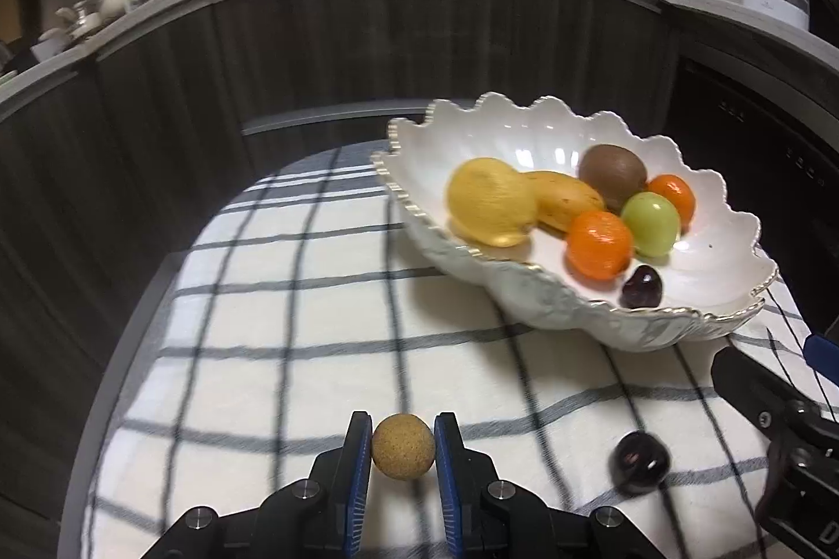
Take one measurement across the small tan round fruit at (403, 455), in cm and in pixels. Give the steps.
Real span ≈ 2.3 cm
Opposite edges: (403, 413), (403, 481)
Span in pixels = 481 - 413 = 68 px
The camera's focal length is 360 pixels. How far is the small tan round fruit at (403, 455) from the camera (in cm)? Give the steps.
Distance from the camera = focal length * real span / span in pixels = 360 * 2.3 / 68 = 12.2 cm
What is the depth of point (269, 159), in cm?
74.0
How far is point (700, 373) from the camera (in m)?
0.17
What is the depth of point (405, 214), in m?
0.16
